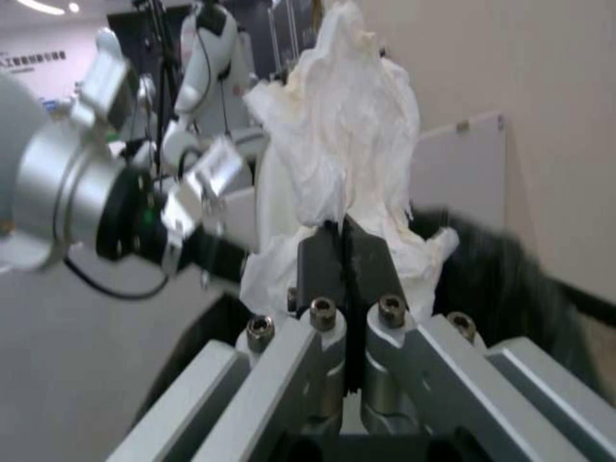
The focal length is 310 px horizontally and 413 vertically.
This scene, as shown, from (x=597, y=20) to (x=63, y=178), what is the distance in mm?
1011

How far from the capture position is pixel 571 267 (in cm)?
85.7

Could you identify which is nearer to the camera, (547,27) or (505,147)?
(547,27)

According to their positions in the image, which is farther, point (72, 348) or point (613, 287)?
point (613, 287)

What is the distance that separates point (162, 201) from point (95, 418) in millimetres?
590

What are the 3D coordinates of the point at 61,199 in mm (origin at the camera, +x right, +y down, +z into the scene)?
(-186, -18, 233)

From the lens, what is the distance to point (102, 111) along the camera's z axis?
22.9cm

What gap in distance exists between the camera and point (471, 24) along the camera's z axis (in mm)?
983

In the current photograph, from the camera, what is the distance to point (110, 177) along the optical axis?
0.798 feet

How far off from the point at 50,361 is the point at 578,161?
125.0cm

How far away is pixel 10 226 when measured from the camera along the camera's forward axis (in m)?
0.236

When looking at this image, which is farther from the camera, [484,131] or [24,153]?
[484,131]

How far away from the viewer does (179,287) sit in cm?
66.2

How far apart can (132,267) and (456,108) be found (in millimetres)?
1077

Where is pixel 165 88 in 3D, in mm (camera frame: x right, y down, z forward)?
(-856, -648, 1863)

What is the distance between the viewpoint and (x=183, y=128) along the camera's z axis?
0.911 meters

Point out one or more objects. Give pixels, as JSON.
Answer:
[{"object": "tissue", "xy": [346, 142]}, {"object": "black liner", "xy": [507, 276]}]

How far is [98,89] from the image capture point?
22.8cm
